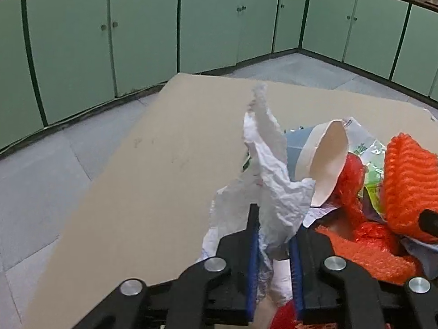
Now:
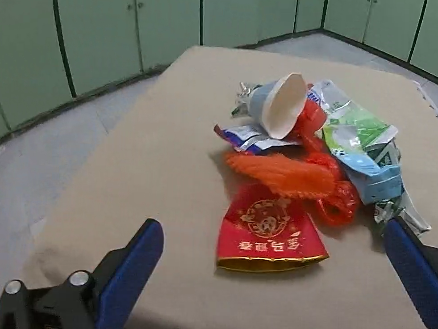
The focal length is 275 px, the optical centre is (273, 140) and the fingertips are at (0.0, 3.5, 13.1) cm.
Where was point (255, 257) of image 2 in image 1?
out of view
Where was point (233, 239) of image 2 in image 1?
out of view
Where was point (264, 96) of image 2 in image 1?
[297, 151]
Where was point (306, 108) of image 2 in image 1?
[346, 163]
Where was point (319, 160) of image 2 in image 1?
[373, 233]
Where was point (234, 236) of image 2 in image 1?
out of view
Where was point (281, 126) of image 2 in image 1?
[318, 189]
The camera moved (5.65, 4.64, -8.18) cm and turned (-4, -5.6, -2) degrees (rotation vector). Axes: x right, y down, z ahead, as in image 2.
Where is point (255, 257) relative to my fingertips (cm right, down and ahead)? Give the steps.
In image 1: out of view, so can't triangulate
Depth by eye ≈ 21.3 cm
Right of the camera ≈ -1.5 cm
Down from the camera ≈ 9.7 cm
From the fingertips = (right, down, depth) − fingertips = (-1.5, 9.7, 21.3) − (0.0, 3.5, 13.1) = (-1.5, 6.2, 8.2) cm
Between the fingers? no
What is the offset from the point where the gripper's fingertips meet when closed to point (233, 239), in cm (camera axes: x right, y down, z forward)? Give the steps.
In image 1: out of view, so can't triangulate
Depth by eye ≈ 23.1 cm
Right of the camera ≈ -3.6 cm
Down from the camera ≈ 8.8 cm
From the fingertips = (right, down, depth) − fingertips = (-3.6, 8.8, 23.1) − (0.0, 3.5, 13.1) = (-3.6, 5.3, 10.0) cm
Between the fingers? no
